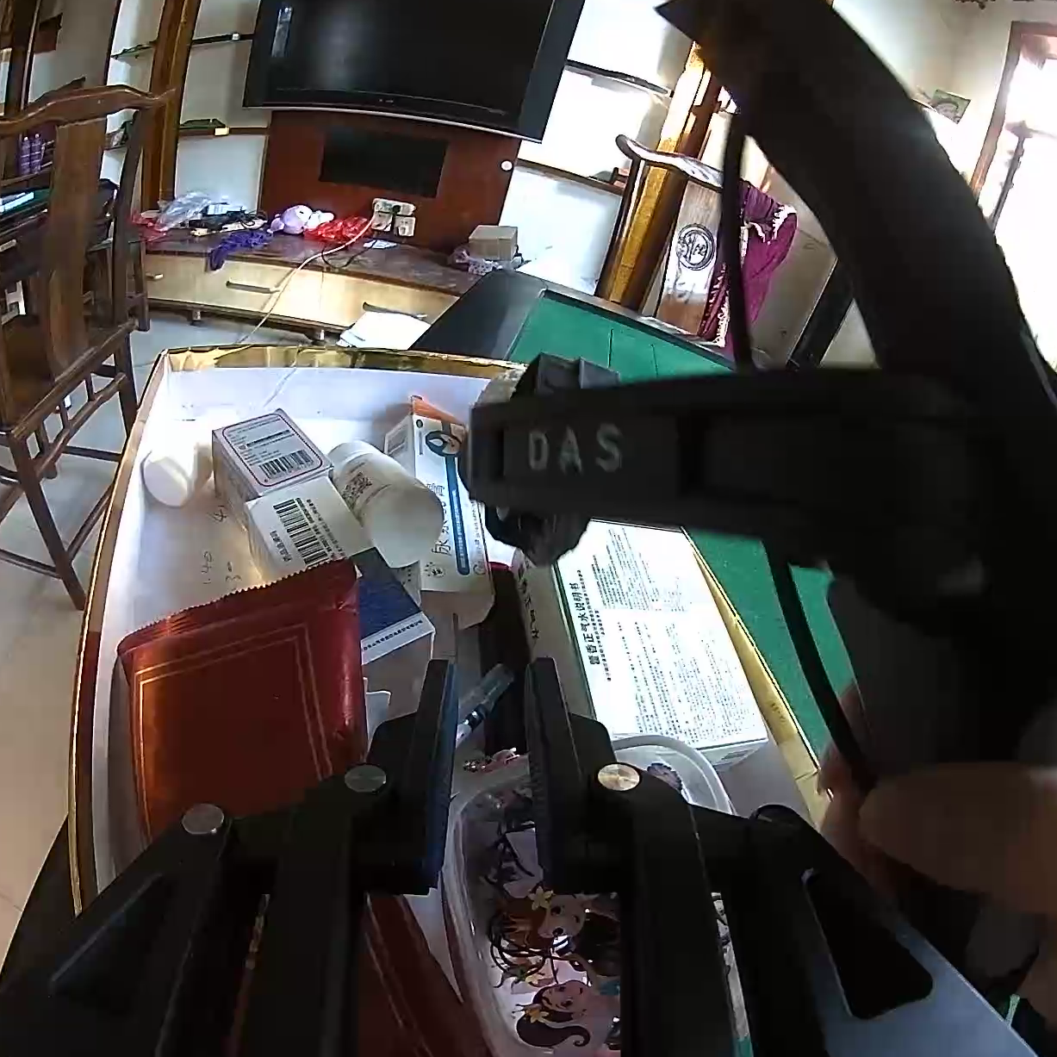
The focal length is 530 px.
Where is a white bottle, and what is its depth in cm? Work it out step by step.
Pixel: (398, 511)
Edges: (356, 517), (414, 478)
Span in pixels = √((414 - 356)² + (517 - 478)²) = 70 px
True span ≈ 2.4 cm
Distance from the camera = focal length × true span / span in pixels = 530 × 2.4 / 70 = 18.2 cm
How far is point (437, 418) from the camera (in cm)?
25.9
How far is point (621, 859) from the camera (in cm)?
6.6
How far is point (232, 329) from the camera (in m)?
1.774
